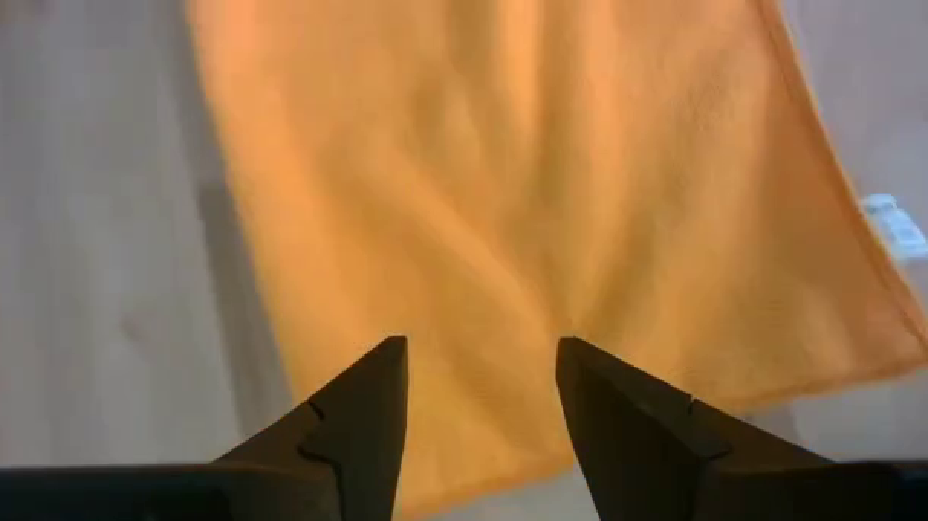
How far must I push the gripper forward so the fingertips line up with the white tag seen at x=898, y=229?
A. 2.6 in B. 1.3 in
A

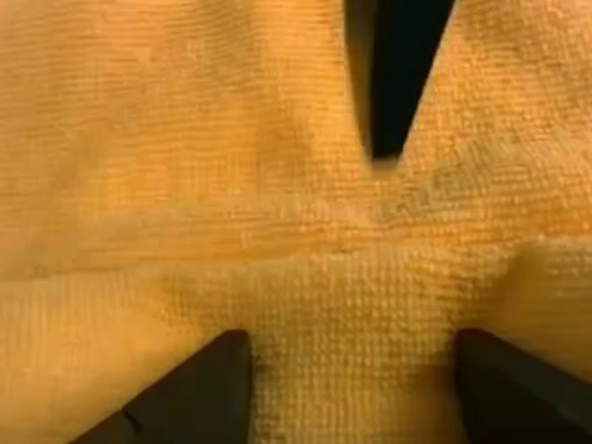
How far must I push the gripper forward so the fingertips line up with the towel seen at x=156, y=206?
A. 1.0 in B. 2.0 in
A

